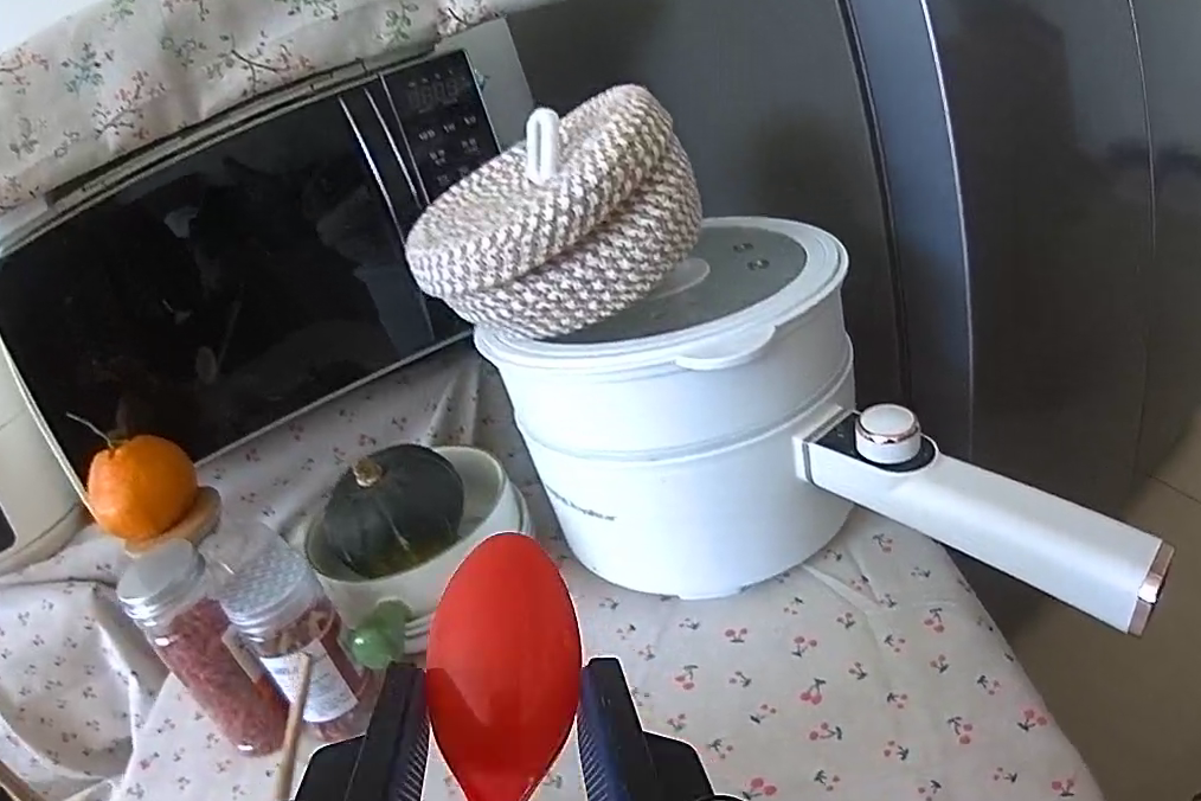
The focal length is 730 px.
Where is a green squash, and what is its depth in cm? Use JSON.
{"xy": [393, 511], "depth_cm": 46.7}
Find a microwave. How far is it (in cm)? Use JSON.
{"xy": [209, 286], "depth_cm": 53.2}
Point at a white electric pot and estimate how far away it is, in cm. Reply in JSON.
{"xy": [695, 441], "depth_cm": 37.0}
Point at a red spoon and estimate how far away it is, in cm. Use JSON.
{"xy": [505, 639], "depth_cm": 12.6}
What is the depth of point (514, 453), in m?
0.670
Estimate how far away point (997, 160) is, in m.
0.374
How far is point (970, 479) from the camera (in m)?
0.300
